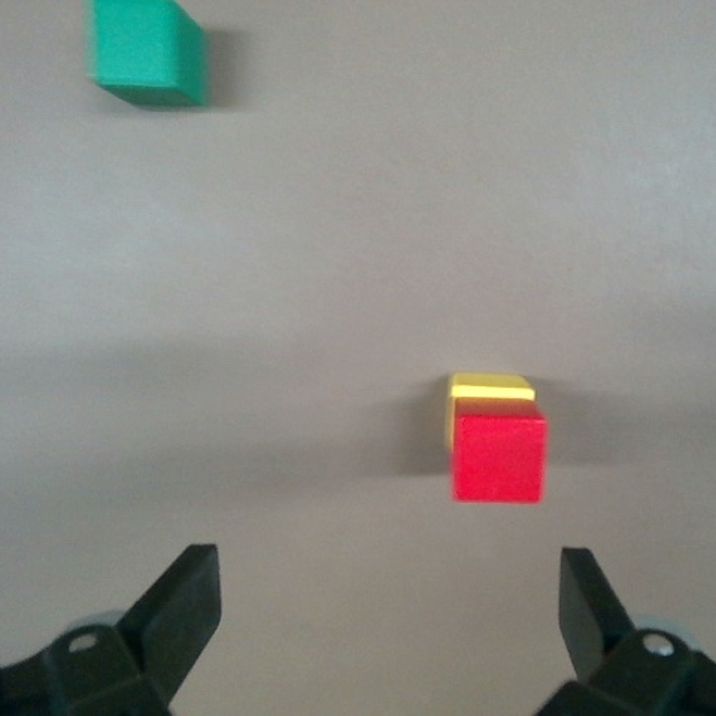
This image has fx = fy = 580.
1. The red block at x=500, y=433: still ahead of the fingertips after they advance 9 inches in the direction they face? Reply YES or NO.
NO
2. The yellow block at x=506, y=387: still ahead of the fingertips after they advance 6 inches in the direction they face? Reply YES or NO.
YES
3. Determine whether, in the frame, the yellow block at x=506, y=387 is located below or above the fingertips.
above
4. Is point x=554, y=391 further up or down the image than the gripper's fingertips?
up
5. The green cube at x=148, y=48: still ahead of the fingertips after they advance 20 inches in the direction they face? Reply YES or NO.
NO
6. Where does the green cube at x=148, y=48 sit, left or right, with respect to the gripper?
left
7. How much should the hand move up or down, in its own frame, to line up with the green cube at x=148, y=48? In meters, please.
0.231 up
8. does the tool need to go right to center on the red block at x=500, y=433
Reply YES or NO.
YES
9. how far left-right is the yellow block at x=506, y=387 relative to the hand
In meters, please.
0.061 to the right
